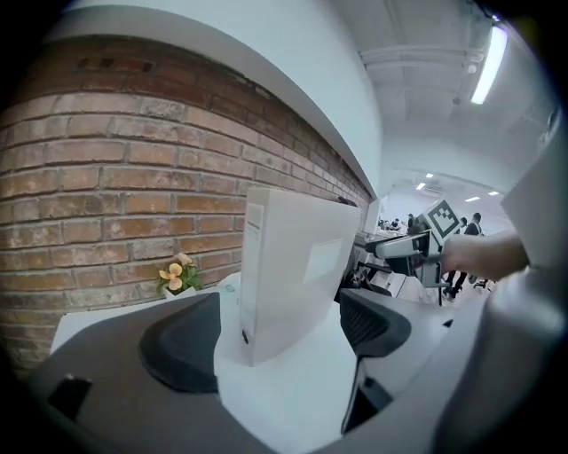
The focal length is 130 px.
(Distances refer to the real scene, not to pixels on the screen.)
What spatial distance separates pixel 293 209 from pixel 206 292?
41.1 centimetres

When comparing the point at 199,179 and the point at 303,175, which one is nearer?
the point at 199,179

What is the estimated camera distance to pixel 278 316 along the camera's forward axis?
176 millimetres

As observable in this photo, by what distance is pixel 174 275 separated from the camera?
0.256m

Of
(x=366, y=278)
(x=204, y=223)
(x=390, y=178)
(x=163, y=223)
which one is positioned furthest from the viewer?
(x=390, y=178)

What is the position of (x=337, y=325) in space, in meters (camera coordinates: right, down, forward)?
(0.161, 0.279, 0.311)

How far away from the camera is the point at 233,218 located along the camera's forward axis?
0.421m

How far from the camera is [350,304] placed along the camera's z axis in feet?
0.223

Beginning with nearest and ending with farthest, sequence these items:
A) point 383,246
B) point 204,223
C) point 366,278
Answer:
point 383,246
point 204,223
point 366,278

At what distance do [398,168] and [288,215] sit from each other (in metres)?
2.976

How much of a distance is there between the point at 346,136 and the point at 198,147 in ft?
2.315

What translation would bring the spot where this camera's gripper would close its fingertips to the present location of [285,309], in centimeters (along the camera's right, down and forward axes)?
(-0.1, 6.9, 7.1)

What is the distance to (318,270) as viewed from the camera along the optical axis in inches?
8.16

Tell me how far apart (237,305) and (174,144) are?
17.97 inches

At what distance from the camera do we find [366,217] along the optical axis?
231.3cm

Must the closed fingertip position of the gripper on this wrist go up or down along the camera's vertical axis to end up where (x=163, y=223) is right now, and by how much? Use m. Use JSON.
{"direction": "up", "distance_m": 0.062}

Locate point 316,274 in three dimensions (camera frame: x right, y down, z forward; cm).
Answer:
(5.8, 7.7, 20.7)

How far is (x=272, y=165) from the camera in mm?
480

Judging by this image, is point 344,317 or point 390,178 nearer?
point 344,317

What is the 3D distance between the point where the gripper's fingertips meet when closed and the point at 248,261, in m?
0.066

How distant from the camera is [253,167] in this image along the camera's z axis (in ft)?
1.397

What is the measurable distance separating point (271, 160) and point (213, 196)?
252mm

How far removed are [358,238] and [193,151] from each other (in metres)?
1.596

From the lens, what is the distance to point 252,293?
15.3 cm

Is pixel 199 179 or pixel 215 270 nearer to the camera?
pixel 199 179

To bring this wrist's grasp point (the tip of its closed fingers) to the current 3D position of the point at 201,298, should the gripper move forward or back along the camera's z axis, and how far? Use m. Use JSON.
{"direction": "back", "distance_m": 0.044}

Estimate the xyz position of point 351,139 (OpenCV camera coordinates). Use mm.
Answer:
(428, -527, 665)
